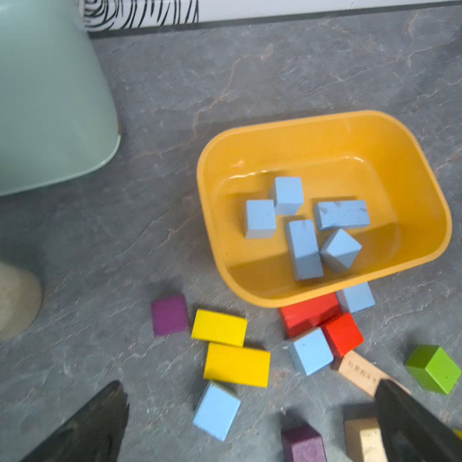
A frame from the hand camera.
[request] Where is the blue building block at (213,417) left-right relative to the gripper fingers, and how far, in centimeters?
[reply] left by 3 cm
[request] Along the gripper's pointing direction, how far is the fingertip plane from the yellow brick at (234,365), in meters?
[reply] about 0.11 m
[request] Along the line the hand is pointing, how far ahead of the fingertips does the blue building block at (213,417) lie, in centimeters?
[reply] about 7 cm
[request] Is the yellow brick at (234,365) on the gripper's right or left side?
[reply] left
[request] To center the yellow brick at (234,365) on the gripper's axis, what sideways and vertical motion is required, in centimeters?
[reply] left by 1 cm; down by 12 cm
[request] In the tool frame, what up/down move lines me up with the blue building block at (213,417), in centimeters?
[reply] down by 14 cm
